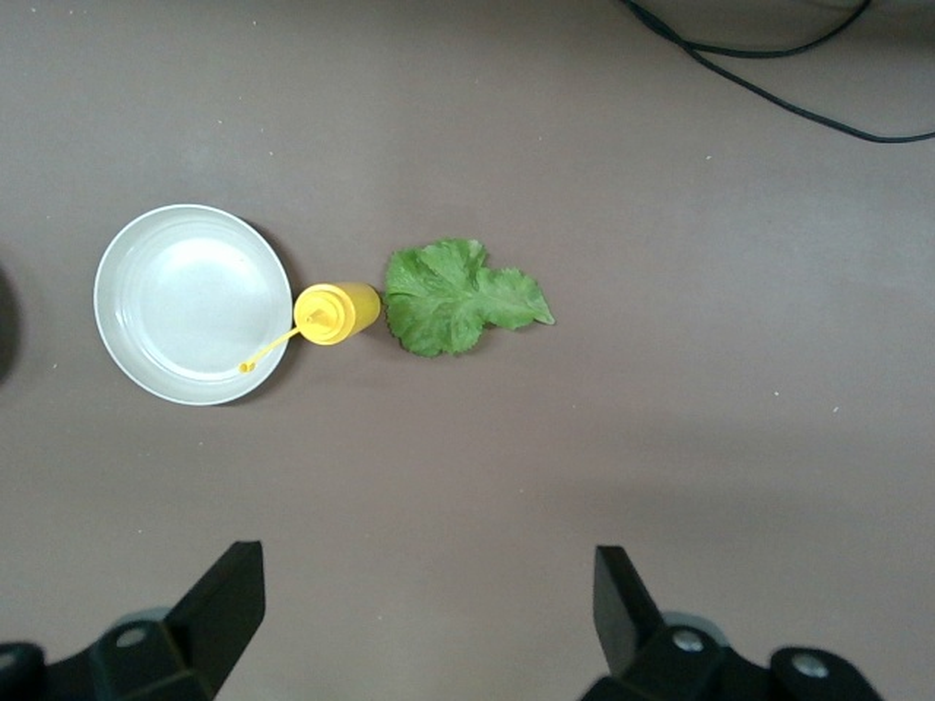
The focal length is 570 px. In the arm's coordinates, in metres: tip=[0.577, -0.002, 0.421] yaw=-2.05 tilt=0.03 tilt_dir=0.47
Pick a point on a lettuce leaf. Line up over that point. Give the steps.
Lettuce leaf: pixel (443, 295)
Spot straight below the gripper: (466, 369)
Offset right in the picture ≈ -0.021 m
Offset up in the picture ≈ 0.076 m
Picture right, in the arm's axes = (cos(yaw), sin(yaw)) = (cos(-2.05), sin(-2.05)) = (-0.461, -0.887)
Picture up, in the arm's axes = (-sin(yaw), cos(yaw)) = (0.887, -0.461)
Move = offset right × picture right + offset up × picture up = -0.021 × (-0.461, -0.887) + 0.076 × (0.887, -0.461) = (0.077, -0.016) m
Target = tip + move = (0.577, -0.002) + (0.077, -0.016) = (0.654, -0.018) m
Length of the move = √(0.077² + (-0.016)²) = 0.079 m
Lined up to begin with (within 0.02 m)? 0.079 ≥ 0.02, so no
